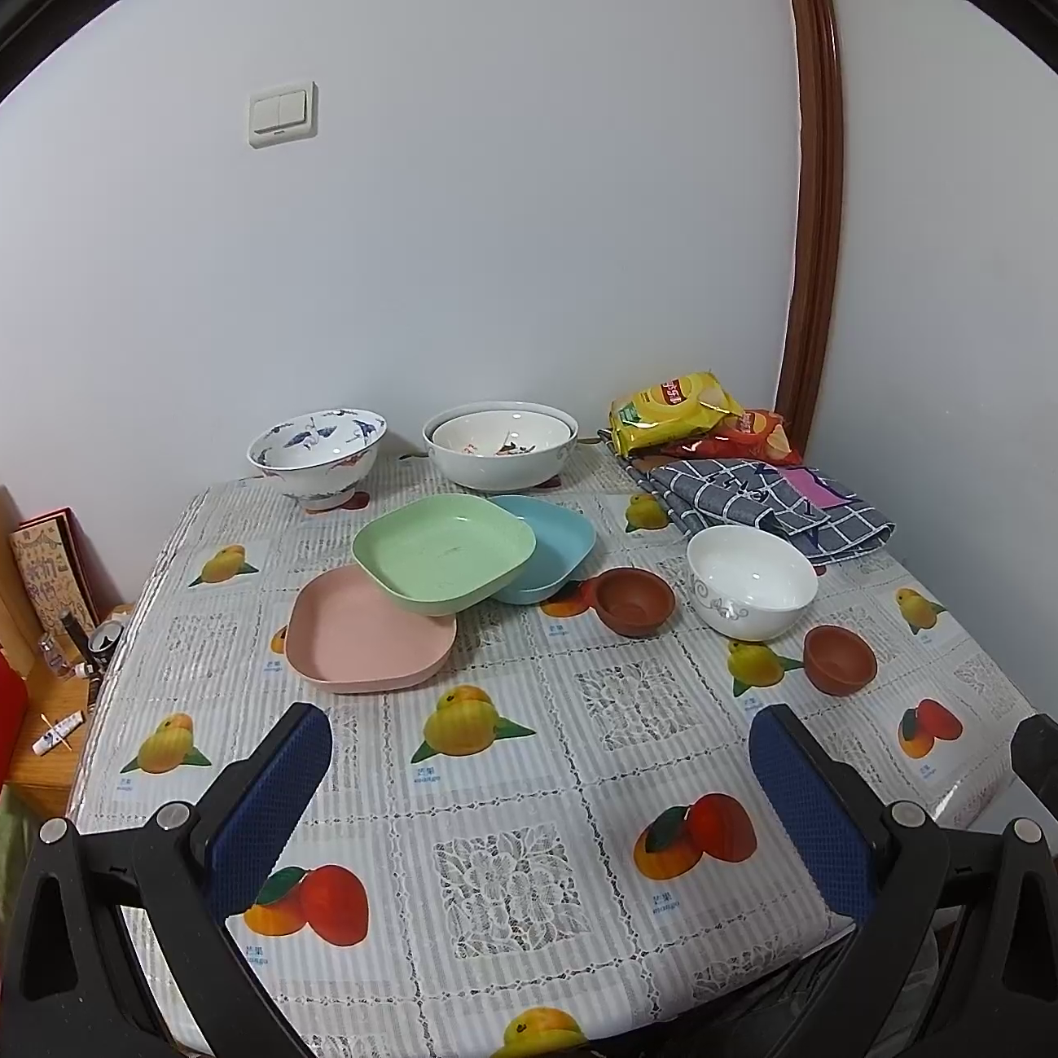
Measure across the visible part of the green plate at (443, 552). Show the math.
Real size ≈ 13.5 cm
Edge pixels: (378, 584), (515, 516)
Size in pixels = sqrt((515 - 378)^2 + (584 - 516)^2) = 153 px
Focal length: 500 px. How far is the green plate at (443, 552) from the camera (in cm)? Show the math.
Distance = focal length * real size / size in pixels = 500 * 13.5 / 153 = 44.1 cm
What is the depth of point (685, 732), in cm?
33.7
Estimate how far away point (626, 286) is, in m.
0.64
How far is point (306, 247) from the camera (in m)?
0.50
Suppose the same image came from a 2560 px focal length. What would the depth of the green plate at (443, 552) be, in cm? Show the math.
Distance = focal length * real size / size in pixels = 2560 * 13.5 / 153 = 225.9 cm
